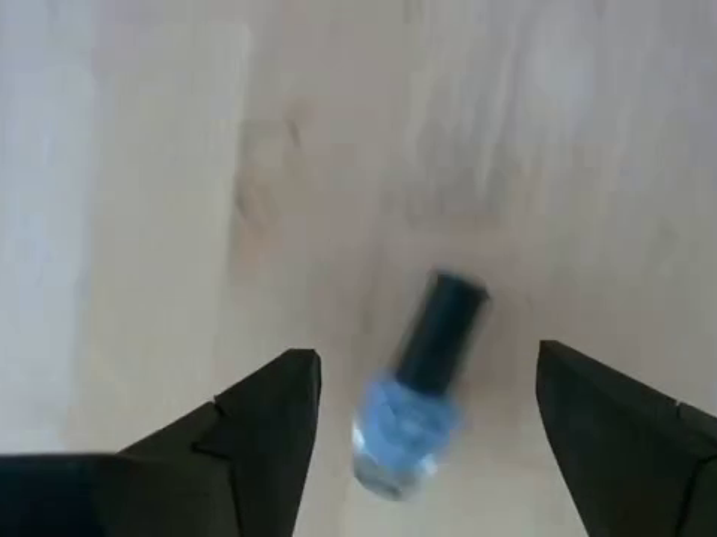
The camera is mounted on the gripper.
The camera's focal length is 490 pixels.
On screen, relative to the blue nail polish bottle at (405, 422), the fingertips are higher.
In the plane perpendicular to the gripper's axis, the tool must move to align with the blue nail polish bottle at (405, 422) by 0.1 inches left and 1.2 inches down.
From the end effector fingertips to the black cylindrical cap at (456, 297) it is 1.1 inches.
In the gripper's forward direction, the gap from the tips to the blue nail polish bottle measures 0.6 inches.
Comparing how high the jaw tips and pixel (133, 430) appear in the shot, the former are higher.
